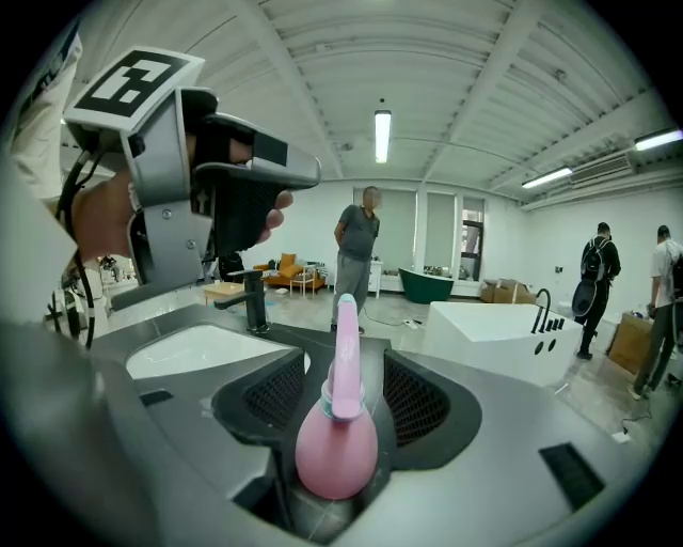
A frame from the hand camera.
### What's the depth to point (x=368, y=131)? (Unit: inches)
That's 80.2 inches.

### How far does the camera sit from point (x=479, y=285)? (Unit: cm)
350.7 centimeters.

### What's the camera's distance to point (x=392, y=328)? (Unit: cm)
Somewhere near 220.1 centimeters.

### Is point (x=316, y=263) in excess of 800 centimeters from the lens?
No

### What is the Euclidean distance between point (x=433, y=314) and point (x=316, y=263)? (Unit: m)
Roughly 3.152 meters in a straight line.

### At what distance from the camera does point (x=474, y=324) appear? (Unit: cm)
Depth: 93.9 centimeters.

